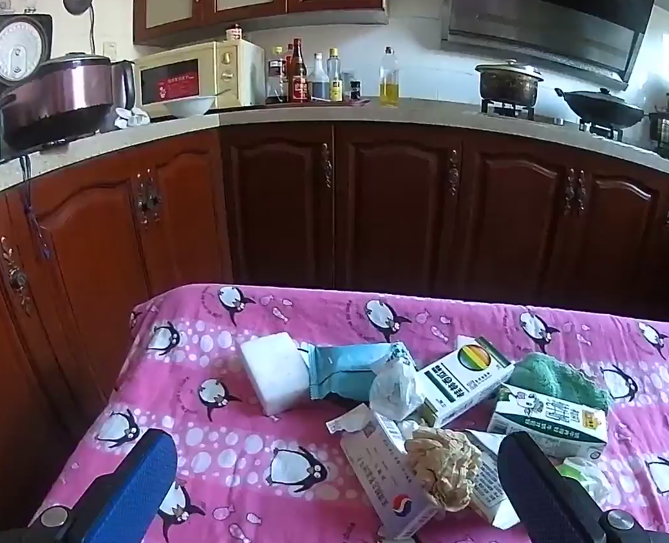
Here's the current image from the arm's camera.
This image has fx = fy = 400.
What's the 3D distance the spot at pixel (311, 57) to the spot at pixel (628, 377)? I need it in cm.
153.1 cm

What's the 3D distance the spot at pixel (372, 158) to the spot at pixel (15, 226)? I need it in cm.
101.5 cm

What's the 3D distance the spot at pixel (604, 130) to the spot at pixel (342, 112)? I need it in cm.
104.6 cm

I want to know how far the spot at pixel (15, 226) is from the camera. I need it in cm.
53.3 cm

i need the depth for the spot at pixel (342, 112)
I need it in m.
1.194 m

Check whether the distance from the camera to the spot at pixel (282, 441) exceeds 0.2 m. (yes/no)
Yes

